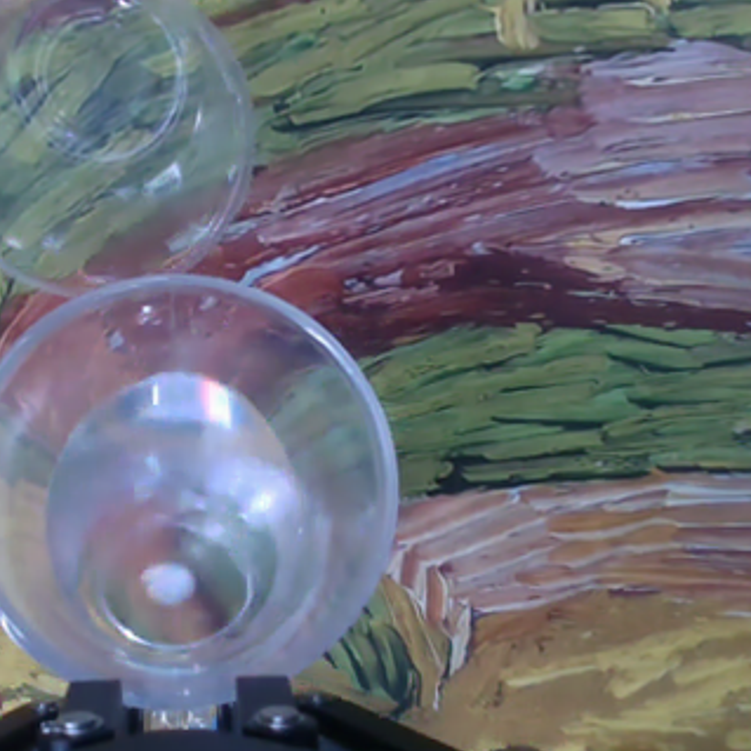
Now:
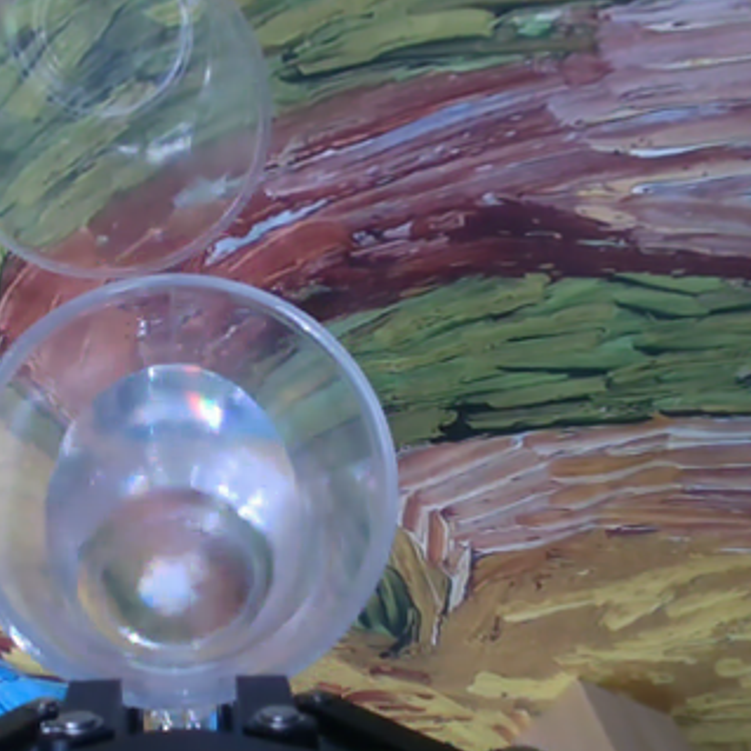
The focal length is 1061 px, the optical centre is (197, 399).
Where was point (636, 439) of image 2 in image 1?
[634, 494]
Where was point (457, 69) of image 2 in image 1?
[444, 121]
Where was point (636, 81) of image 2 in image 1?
[620, 134]
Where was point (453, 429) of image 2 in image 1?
[449, 482]
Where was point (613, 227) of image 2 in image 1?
[602, 278]
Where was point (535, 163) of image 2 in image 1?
[523, 214]
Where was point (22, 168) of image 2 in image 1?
[22, 211]
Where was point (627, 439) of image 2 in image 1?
[625, 494]
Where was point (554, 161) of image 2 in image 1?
[541, 211]
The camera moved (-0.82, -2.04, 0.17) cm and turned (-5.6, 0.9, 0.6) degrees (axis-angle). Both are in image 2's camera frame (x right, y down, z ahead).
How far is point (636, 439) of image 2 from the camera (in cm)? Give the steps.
Same point in image 1: (634, 494)
Lens distortion: small
With the camera's turn undone = (634, 494) rotated by (5.6, -0.9, -0.6) degrees = (613, 385)
Shift in y = 385 - 439 = -54 px
Pixels from centre = 385 - 399 = -14 px
Depth = (focal length * move down - pixels from centre * move ahead) / shift = (1061 * (-2.04) - (-14) * 0.17) / (-54) = (-2164.44 - (-2.38)) / (-54) = -2162.06 / (-54) = 40.0 cm
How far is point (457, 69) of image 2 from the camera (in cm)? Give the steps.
Same point in image 1: (444, 121)
Lens distortion: small
With the camera's turn undone = (444, 121) rotated by (5.6, -0.9, -0.6) degrees = (430, 6)
Shift in y = 6 - 69 = -63 px
Pixels from centre = 6 - 399 = -393 px
Depth = (focal length * move down - pixels from centre * move ahead) / shift = (1061 * (-2.04) - (-393) * 0.17) / (-63) = (-2164.44 - (-66.81)) / (-63) = -2097.63 / (-63) = 33.3 cm
